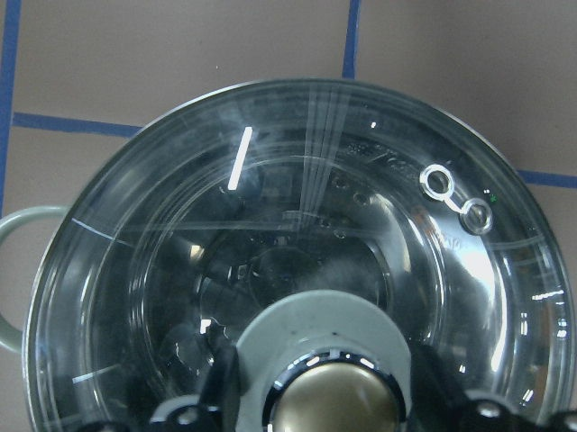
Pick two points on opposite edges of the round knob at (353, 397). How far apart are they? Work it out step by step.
Physical size ≈ 3.1 cm
Endpoints: (280, 397), (395, 397)
Size in pixels = 395 - 280 = 115 px
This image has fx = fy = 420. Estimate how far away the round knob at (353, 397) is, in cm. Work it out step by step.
Depth = focal length × physical size / size in pixels = 420 × 3.1 / 115 = 11.3 cm
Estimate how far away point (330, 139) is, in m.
0.212
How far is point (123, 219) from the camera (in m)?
0.191
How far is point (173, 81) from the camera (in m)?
0.305
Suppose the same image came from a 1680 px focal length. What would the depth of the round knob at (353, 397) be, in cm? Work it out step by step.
Depth = focal length × physical size / size in pixels = 1680 × 3.1 / 115 = 45.3 cm
